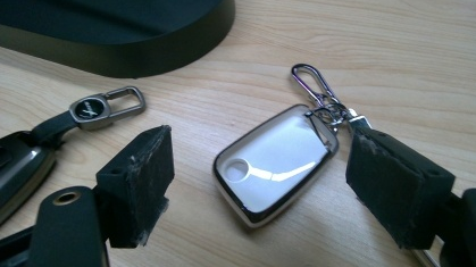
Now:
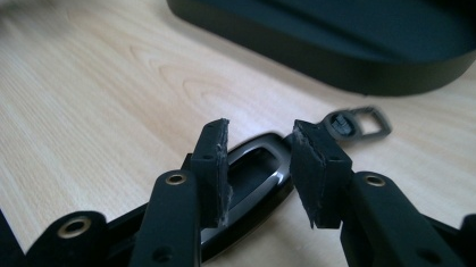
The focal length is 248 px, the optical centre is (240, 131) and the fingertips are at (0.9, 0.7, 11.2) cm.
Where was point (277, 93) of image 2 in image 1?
[54, 93]
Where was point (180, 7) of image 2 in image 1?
out of view
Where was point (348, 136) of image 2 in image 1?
[94, 118]
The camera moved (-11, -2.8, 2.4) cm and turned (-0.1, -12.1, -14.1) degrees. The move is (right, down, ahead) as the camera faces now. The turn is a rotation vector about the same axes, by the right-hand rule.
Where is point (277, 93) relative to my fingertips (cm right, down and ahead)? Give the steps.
Same point in image 1: (54, 93)
Lens distortion: small
Corrected for the turn = (54, 93) rotated by (0.1, 12.1, 14.1) degrees = (138, 64)
Shift in x = 138 - 277 = -139 px
Pixels from centre = 138 - 240 = -102 px
Depth = (focal length * move right - pixels from centre * move ahead) / shift = (248 * (-11) - (-102) * 2.4) / (-139) = (-2728 - (-244.8)) / (-139) = -2483.2 / (-139) = 17.9 cm
Right of the camera = (x - centre x) * depth / focal length = (277 - 240) * 17.9 / 248 = 2.7 cm
Down from the camera = (y - centre y) * depth / focal length = (93 - 131) * 17.9 / 248 = -2.7 cm
Offset = (right, down, depth) - fingertips = (2.7, -2.7, 17.9) - (0.9, 0.7, 11.2) = (1.8, -3.4, 6.7) cm
Between the fingers? no
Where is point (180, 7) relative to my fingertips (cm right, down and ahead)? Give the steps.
Same point in image 1: out of view, so can't triangulate
Depth by eye ≈ 22.7 cm
Right of the camera ≈ -5.6 cm
Down from the camera ≈ -11.5 cm
Offset = (right, down, depth) - fingertips = (-5.6, -11.5, 22.7) - (0.9, 0.7, 11.2) = (-6.5, -12.2, 11.5) cm
Between the fingers? no
